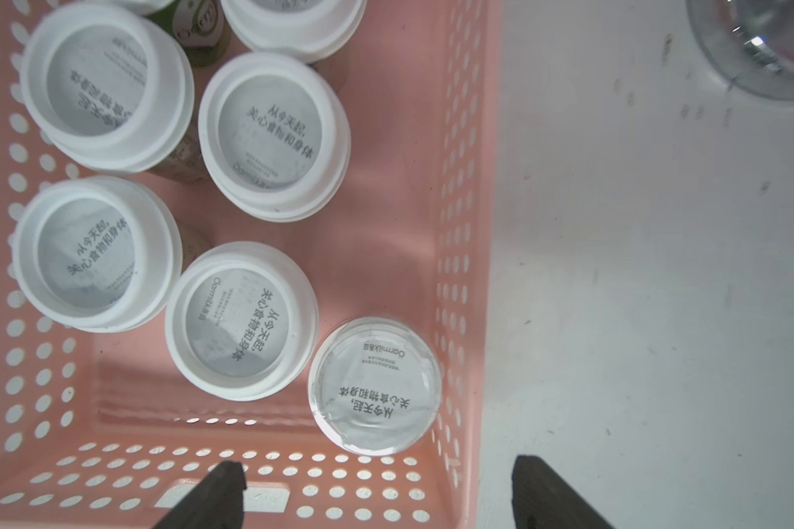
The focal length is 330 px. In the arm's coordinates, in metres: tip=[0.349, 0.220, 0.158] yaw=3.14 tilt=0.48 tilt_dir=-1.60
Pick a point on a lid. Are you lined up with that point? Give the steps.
Lid: pixel (374, 371)
Spot straight below the gripper: (362, 388)
Offset right in the picture ~ 0.006 m
Offset up in the picture ~ 0.009 m
Picture right, in the arm's axes = (cos(yaw), sin(yaw)) = (cos(3.14), sin(3.14)) = (-1.000, 0.002)
Picture up, in the arm's axes = (-sin(yaw), cos(yaw)) = (-0.002, -1.000)
Move = offset right * picture right + offset up * picture up = 0.006 * (-1.000, 0.002) + 0.009 * (-0.002, -1.000) = (-0.006, -0.009) m
New position = tip + move = (0.349, 0.220) + (-0.006, -0.009) = (0.343, 0.211) m
Distance to move = sqrt((-0.006)**2 + (-0.009)**2) = 0.011 m
Lined up (within 0.02 m)? 0.011 < 0.02, so yes
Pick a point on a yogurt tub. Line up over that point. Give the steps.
Yogurt tub: pixel (241, 325)
Spot straight below the gripper: (362, 388)
Offset right in the picture ~ -0.059 m
Offset up in the picture ~ 0.031 m
Picture right, in the arm's axes = (cos(yaw), sin(yaw)) = (cos(3.14), sin(3.14)) = (-1.000, 0.002)
Picture up, in the arm's axes = (-sin(yaw), cos(yaw)) = (-0.002, -1.000)
Move = offset right * picture right + offset up * picture up = -0.059 * (-1.000, 0.002) + 0.031 * (-0.002, -1.000) = (0.059, -0.031) m
New position = tip + move = (0.349, 0.220) + (0.059, -0.031) = (0.408, 0.189) m
Distance to move = sqrt(0.059**2 + (-0.031)**2) = 0.067 m
Lined up before moving (within 0.02 m)? 0.067 >= 0.02, so no
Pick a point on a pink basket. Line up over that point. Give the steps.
Pink basket: pixel (76, 431)
Spot straight below the gripper: (362, 388)
Offset right in the picture ~ -0.190 m
Offset up in the picture ~ -0.042 m
Picture right, in the arm's axes = (cos(yaw), sin(yaw)) = (cos(3.14), sin(3.14)) = (-1.000, 0.002)
Picture up, in the arm's axes = (-sin(yaw), cos(yaw)) = (-0.002, -1.000)
Move = offset right * picture right + offset up * picture up = -0.190 * (-1.000, 0.002) + (-0.042) * (-0.002, -1.000) = (0.190, 0.042) m
New position = tip + move = (0.349, 0.220) + (0.190, 0.042) = (0.539, 0.262) m
Distance to move = sqrt(0.190**2 + 0.042**2) = 0.195 m
Lined up before moving (within 0.02 m)? 0.195 >= 0.02, so no
